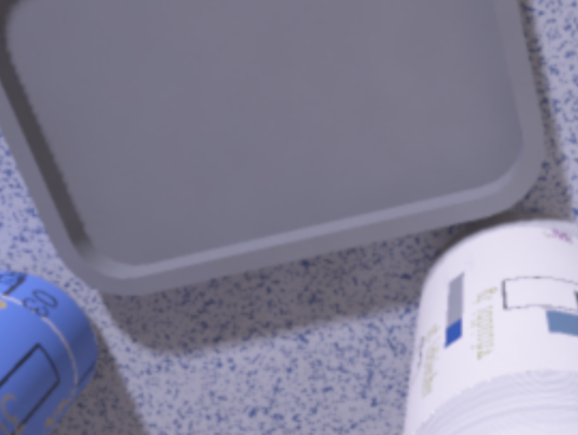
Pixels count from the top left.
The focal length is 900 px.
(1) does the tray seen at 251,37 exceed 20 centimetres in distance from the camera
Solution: yes
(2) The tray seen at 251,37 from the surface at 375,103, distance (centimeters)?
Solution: 4 centimetres
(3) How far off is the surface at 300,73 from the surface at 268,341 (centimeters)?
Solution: 9 centimetres
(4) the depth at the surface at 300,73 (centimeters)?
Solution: 28 centimetres
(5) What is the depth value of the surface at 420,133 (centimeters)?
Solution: 28 centimetres
